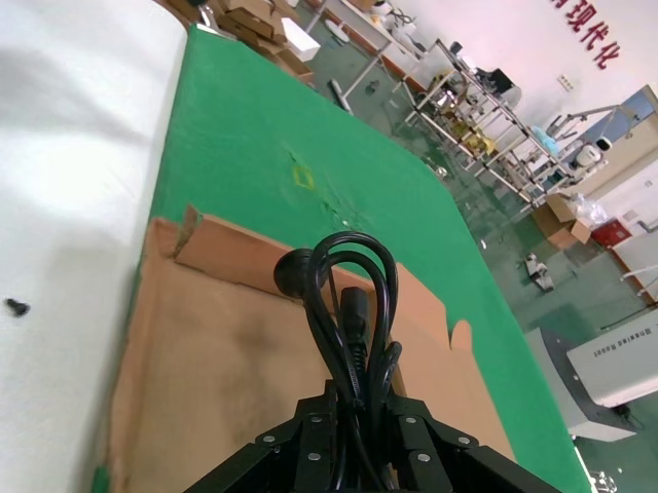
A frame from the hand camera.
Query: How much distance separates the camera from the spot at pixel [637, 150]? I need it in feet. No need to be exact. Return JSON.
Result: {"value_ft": 18}
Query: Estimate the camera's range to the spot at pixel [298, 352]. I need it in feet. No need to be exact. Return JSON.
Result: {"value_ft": 1}
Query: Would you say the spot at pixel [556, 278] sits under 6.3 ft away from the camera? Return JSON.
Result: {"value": false}
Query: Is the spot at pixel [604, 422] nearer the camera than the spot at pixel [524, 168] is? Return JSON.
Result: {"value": true}
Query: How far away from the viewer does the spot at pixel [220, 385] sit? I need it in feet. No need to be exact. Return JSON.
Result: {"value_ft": 1}
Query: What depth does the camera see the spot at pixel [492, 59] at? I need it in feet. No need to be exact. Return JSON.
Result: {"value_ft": 17}
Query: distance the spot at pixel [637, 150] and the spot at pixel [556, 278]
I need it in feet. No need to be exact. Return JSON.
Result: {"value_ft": 10}
